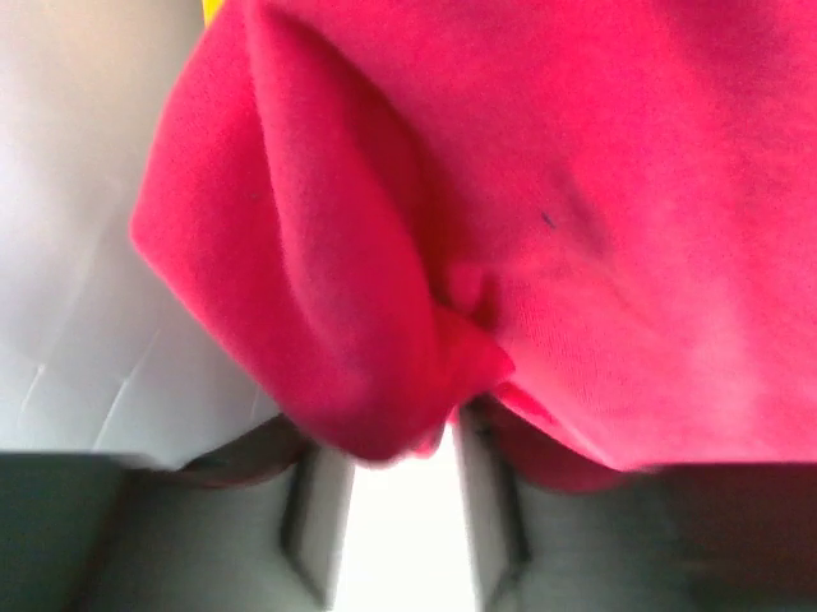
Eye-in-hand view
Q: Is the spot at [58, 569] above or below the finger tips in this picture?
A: below
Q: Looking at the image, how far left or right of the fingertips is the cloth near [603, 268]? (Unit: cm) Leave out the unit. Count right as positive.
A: 4.2
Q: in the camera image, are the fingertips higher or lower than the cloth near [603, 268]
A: lower
